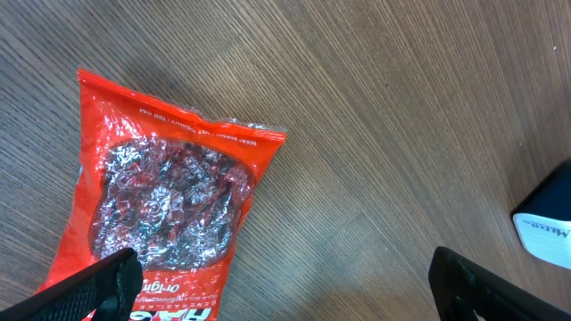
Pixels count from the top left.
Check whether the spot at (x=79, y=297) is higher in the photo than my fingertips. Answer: no
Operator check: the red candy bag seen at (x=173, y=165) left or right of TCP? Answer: left
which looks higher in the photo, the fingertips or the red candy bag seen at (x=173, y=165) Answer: the red candy bag seen at (x=173, y=165)
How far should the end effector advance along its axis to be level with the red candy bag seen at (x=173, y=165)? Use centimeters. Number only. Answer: 6.6
